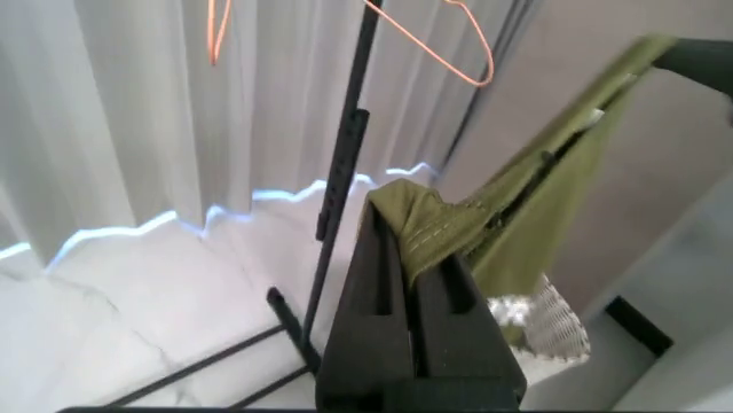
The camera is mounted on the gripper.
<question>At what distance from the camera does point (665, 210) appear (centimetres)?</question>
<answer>108.6 centimetres</answer>
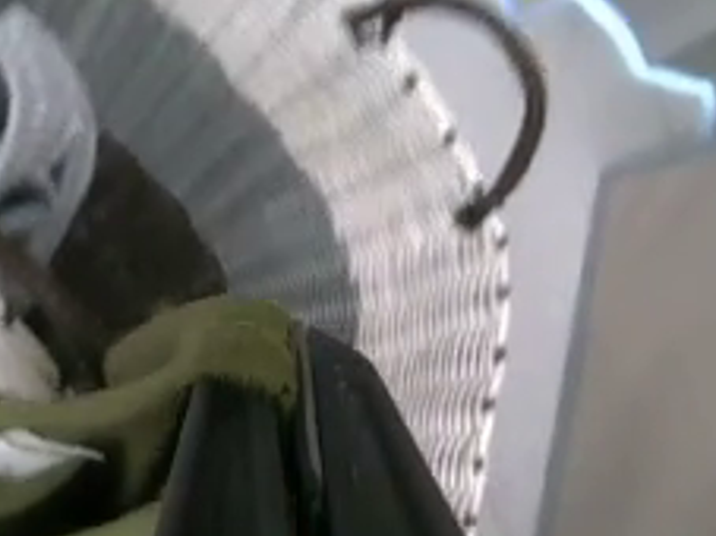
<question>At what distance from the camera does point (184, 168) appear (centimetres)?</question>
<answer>76.3 centimetres</answer>
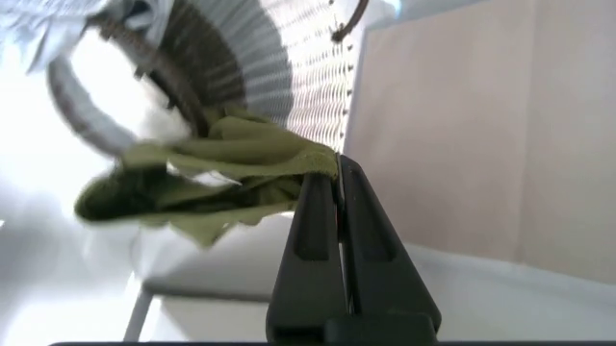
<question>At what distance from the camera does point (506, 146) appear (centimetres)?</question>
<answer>78.4 centimetres</answer>
